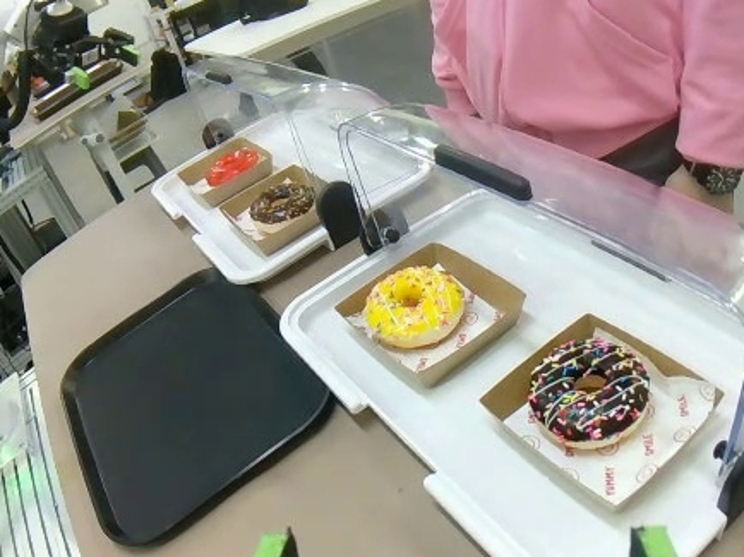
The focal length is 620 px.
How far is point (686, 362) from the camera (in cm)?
48.7
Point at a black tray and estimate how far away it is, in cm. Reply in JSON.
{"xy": [192, 391], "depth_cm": 60.8}
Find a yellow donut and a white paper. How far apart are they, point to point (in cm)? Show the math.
Yellow donut: pixel (414, 309), depth ≈ 56.3 cm
White paper: pixel (612, 472), depth ≈ 43.1 cm
Difference across the image ≈ 19.5 cm
Depth difference = 56.3 − 43.1 = 13.2 cm
Total distance = √(difference across the image² + depth difference²) = √(19.5² + 13.2²) = 23.5 cm
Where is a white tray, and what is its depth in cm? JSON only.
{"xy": [563, 545], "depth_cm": 39.4}
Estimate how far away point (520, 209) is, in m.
0.685
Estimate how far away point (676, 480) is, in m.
0.415
